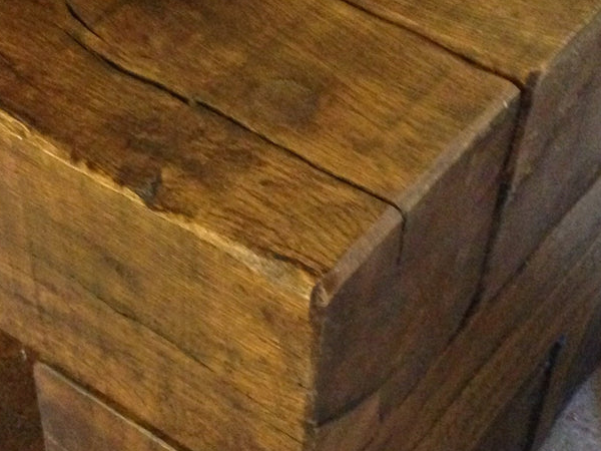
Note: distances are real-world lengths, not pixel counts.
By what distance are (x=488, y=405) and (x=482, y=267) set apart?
0.23 meters

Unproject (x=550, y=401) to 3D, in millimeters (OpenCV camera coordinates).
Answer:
(249, 176, 1254)

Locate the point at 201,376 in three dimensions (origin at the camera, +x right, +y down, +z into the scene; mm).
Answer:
(-57, 86, 715)

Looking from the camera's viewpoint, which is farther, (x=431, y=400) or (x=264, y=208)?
(x=431, y=400)

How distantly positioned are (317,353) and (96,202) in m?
0.14

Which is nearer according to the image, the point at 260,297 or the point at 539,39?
the point at 260,297

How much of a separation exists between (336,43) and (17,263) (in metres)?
0.23

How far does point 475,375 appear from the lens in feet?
3.19

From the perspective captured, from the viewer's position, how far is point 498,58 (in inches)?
29.4

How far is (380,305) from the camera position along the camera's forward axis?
69cm

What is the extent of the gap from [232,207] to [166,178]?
0.13 feet

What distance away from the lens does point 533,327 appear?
1.05 m

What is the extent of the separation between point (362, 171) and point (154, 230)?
114 millimetres

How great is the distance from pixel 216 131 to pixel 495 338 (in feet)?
1.22

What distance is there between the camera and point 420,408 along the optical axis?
2.89 feet

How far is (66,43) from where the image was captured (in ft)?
2.41

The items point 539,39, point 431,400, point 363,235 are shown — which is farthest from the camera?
point 431,400

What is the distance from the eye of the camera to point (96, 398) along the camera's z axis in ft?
2.60

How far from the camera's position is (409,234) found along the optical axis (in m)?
0.68

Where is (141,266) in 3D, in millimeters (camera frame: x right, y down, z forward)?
(-87, 22, 684)

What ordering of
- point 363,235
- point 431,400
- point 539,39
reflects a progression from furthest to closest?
point 431,400, point 539,39, point 363,235

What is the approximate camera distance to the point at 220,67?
725 mm
